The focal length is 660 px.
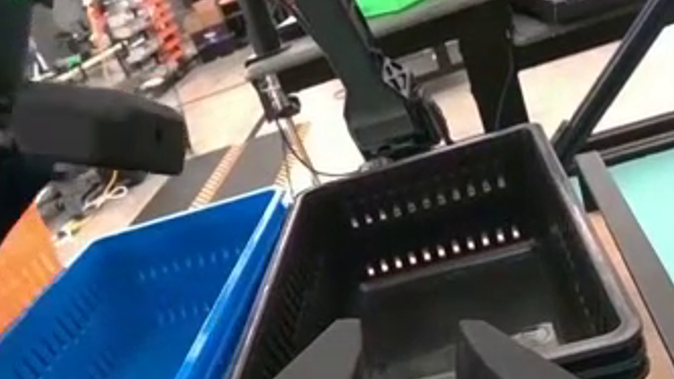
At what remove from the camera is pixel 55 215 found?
397.8 centimetres

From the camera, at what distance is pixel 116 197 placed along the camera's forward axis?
3.926 meters

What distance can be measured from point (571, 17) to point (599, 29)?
0.045 meters

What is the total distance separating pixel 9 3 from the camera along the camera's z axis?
25.7 centimetres

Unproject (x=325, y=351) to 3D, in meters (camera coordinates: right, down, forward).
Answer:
(-0.002, 0.023, 0.091)

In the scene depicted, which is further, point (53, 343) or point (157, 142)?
point (53, 343)

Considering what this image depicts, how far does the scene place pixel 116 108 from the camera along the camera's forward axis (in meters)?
0.238

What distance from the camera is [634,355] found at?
18.5cm

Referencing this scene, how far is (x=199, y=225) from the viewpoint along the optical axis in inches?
13.60

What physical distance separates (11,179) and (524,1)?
972 millimetres

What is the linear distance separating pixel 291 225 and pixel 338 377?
8.43 inches

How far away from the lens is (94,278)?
0.339 meters

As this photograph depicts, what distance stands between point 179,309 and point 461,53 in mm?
806

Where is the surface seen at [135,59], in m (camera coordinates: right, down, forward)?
(-1.508, -0.963, 5.013)

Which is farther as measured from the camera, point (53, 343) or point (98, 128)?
point (53, 343)

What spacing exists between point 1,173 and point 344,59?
372mm

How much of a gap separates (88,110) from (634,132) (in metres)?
0.601

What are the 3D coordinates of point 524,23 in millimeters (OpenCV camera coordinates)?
(302, -266, 1066)

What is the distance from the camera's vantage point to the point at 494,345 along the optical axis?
0.305ft

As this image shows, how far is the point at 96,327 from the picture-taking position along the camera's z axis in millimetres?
327
